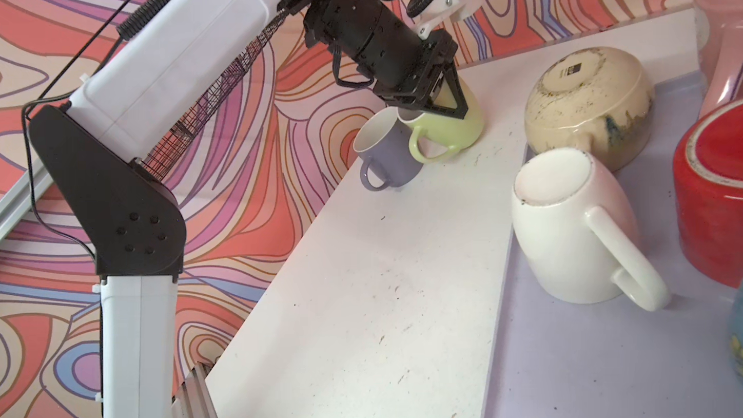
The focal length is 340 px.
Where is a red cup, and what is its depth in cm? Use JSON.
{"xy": [738, 190], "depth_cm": 18.4}
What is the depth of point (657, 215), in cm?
28.2
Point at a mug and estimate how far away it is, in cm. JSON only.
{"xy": [573, 214], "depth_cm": 22.7}
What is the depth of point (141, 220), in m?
0.271
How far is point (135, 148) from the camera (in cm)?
26.9
